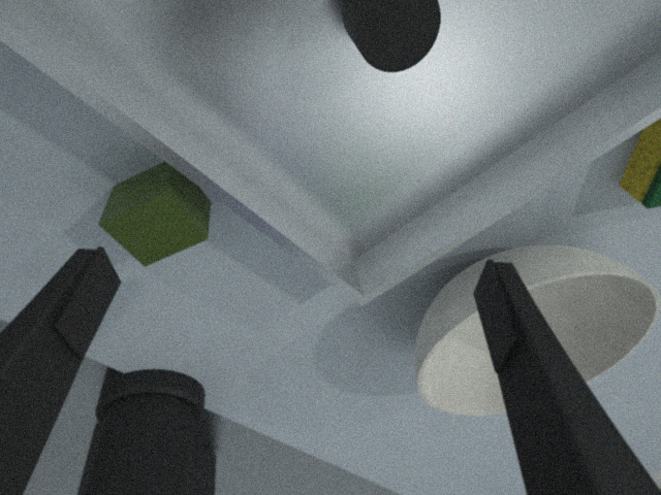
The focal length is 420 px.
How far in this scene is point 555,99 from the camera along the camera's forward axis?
240 millimetres

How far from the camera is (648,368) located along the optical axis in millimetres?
516

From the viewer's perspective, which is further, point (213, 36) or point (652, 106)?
point (652, 106)

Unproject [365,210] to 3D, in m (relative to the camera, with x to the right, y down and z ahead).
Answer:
(0.023, -0.024, 0.272)

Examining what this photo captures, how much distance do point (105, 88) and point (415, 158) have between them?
0.17m

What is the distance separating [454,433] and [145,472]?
0.40 meters

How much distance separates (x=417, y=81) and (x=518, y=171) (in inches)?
3.32

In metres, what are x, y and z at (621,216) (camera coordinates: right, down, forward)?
(0.224, -0.024, 0.320)

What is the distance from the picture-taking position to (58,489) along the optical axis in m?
2.15

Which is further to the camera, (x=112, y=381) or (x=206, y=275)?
(x=112, y=381)

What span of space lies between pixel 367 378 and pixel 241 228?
0.23 metres

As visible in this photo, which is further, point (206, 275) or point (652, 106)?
point (206, 275)

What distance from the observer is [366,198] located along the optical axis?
0.27 metres

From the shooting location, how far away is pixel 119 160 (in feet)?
0.74

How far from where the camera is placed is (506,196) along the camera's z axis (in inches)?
9.66

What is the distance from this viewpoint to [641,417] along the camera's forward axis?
2.069 feet

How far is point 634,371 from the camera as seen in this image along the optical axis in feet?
1.69
